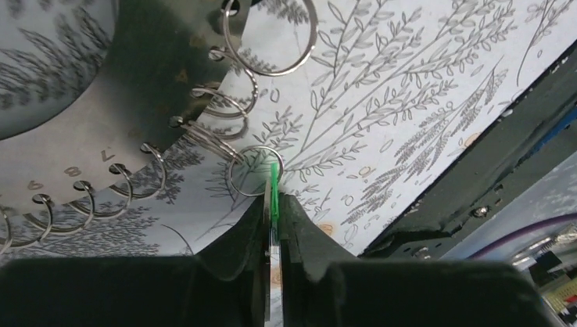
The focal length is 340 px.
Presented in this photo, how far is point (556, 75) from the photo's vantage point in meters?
0.164

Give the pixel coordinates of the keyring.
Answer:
(97,116)

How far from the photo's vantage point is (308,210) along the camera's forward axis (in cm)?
17.1

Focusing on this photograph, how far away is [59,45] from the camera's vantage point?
74 millimetres

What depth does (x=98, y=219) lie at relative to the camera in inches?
4.73

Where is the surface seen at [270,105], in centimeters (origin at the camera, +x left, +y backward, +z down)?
(0.6, -11.0, -1.9)

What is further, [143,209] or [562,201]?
[562,201]

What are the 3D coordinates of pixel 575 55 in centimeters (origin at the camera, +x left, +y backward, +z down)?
(-13.4, -15.7, -5.0)

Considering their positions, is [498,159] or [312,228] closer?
[312,228]

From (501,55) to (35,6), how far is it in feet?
0.512

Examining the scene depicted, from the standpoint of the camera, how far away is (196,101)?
0.097 m

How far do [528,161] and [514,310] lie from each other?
0.236m

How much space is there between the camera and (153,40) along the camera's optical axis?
0.080m

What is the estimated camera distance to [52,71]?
77 millimetres

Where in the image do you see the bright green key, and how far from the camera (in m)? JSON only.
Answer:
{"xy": [274, 180], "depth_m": 0.133}

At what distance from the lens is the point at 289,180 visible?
14.6cm

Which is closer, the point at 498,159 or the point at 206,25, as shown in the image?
the point at 206,25

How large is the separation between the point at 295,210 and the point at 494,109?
0.386ft
